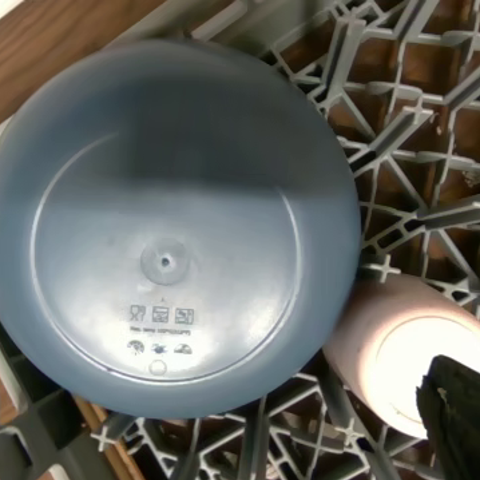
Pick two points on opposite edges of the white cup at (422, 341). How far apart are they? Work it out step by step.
Actual span ~ 5.6 cm
Opposite edges: (365, 402), (457, 305)
Apparent span = sqrt((457 - 365)**2 + (402 - 305)**2) = 134 px
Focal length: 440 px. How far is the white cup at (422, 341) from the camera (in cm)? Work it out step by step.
Depth = focal length * actual span / apparent span = 440 * 5.6 / 134 = 18.4 cm
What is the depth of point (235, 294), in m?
0.193
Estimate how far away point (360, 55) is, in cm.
28.2
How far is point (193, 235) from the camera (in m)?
0.188
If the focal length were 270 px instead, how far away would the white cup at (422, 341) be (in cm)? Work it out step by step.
Depth = focal length * actual span / apparent span = 270 * 5.6 / 134 = 11.3 cm
